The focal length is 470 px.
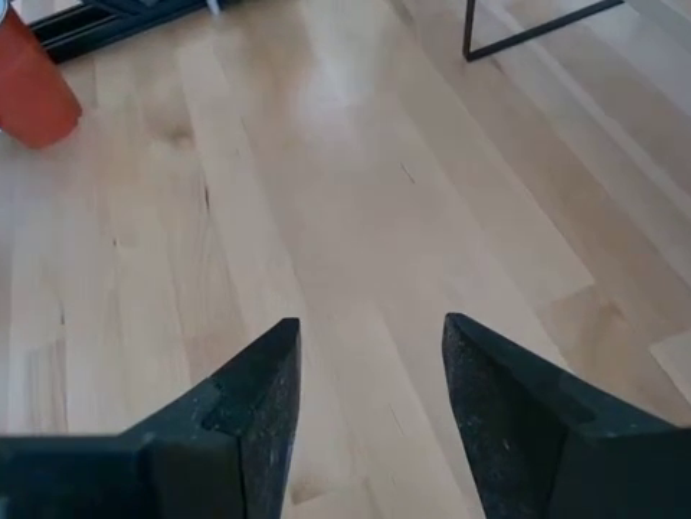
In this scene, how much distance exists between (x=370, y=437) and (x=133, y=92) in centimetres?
44.0

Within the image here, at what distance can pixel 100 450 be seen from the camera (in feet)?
0.11

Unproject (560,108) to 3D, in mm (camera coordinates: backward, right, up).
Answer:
(-402, 182, 128)

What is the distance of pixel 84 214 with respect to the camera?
0.43 meters

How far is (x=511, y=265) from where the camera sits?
1.102 feet

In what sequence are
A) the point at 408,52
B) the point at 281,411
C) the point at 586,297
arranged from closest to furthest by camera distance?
1. the point at 281,411
2. the point at 586,297
3. the point at 408,52

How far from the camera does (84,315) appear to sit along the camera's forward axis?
370 millimetres

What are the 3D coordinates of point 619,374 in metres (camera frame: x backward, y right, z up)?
(-0.290, 0.168, -0.070)

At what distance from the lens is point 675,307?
0.30 metres

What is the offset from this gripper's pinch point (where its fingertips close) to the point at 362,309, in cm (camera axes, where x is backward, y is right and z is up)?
(-22.7, 0.5, -1.6)

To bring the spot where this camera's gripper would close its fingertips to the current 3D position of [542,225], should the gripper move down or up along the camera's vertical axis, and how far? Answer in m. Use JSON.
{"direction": "up", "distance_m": 0.044}

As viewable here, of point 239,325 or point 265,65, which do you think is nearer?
point 239,325

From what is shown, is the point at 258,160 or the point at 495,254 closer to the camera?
the point at 495,254

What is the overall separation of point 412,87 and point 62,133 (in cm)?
36.5

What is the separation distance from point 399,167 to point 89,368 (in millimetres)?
292

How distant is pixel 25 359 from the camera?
35.8 cm

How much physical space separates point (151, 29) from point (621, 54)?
1.667 feet

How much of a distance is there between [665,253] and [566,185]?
0.08 meters

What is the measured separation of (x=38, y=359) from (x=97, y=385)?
0.06 metres

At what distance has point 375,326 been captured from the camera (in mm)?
329

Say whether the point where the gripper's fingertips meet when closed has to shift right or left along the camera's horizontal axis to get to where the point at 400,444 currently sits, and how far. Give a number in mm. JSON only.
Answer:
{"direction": "right", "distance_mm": 27}

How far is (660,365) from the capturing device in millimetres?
289

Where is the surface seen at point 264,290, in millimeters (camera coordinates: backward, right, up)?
(-356, -63, -24)

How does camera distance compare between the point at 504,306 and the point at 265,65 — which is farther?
the point at 265,65

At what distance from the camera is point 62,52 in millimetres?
549

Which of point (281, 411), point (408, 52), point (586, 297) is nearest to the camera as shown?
point (281, 411)

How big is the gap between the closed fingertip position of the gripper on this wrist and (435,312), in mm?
226
